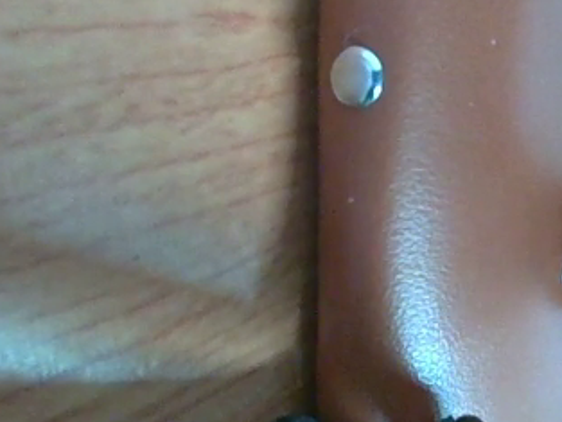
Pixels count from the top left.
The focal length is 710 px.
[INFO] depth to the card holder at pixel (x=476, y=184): 84 mm
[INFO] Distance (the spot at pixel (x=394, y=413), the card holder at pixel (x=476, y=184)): 29 mm
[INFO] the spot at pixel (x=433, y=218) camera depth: 80 mm
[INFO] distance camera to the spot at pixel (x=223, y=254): 78 mm
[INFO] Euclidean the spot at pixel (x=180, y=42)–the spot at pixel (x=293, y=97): 17 mm
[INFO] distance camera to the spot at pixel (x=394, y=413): 83 mm
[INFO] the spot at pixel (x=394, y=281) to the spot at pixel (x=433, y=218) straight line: 9 mm
